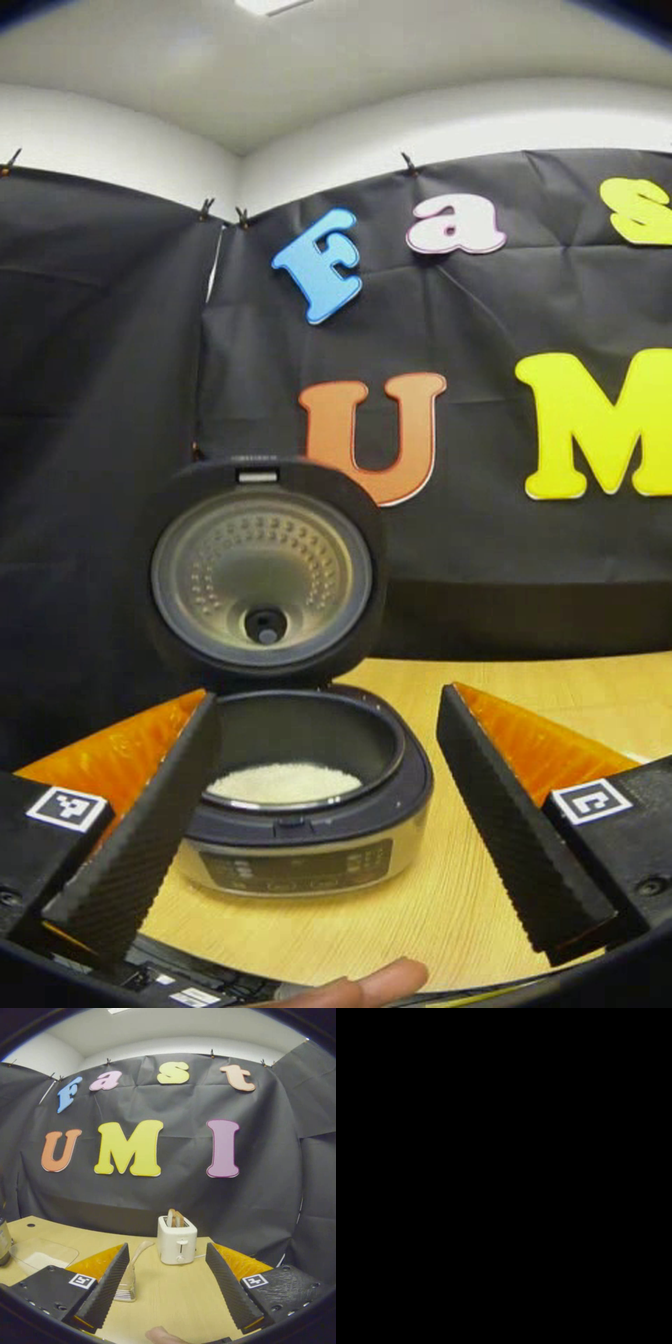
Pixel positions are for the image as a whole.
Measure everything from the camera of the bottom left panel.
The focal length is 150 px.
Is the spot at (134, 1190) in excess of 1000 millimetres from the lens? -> No.
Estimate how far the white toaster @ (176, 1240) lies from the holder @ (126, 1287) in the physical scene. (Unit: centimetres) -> Approximately 24.1 centimetres.
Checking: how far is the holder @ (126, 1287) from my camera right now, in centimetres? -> Approximately 23.8 centimetres.
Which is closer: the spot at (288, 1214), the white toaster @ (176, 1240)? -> The white toaster @ (176, 1240).
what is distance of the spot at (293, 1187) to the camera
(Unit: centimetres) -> Approximately 57.5 centimetres.
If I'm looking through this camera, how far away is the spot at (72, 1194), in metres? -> Approximately 0.729 metres.
